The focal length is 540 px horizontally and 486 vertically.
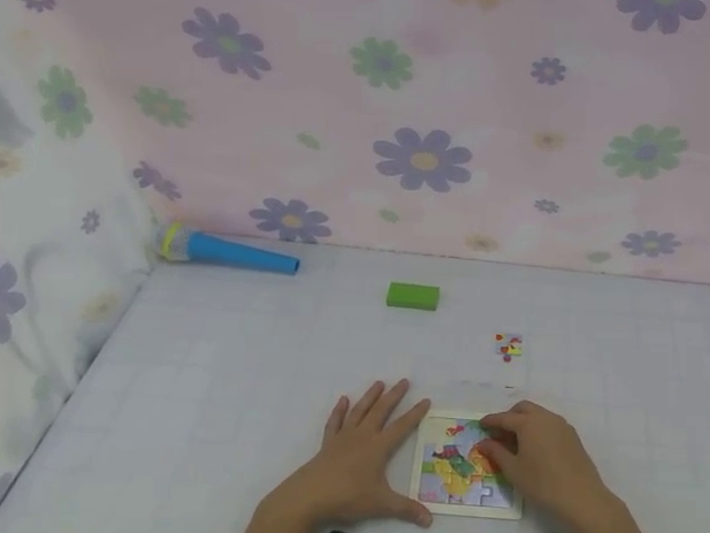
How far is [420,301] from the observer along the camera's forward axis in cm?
65.6

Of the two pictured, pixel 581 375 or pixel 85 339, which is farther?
pixel 85 339

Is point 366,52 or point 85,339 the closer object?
point 366,52

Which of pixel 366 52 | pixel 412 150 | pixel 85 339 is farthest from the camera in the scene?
pixel 85 339

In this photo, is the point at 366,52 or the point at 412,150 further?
the point at 412,150

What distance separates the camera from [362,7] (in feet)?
1.35

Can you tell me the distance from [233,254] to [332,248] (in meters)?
0.12

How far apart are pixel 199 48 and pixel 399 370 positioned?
1.295 feet

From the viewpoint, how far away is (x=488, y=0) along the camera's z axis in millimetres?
374

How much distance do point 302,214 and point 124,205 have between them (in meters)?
0.19

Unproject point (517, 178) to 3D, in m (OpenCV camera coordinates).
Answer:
(0.163, -0.099, 0.529)

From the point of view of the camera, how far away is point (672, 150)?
43.9 cm

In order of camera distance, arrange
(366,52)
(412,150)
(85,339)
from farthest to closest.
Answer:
(85,339) → (412,150) → (366,52)

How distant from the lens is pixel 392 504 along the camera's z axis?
483mm

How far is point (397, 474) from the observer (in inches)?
20.77

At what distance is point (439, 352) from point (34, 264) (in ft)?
1.32

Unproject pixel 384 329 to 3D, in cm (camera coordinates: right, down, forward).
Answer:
(3.6, 8.3, 64.7)

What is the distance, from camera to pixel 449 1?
0.38 metres

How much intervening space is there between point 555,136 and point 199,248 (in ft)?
1.51

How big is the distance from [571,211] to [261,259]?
0.39 m

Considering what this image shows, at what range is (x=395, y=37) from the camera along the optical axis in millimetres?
426

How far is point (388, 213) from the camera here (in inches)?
25.56

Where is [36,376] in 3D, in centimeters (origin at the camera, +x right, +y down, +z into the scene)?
(-29.2, 11.6, 58.4)
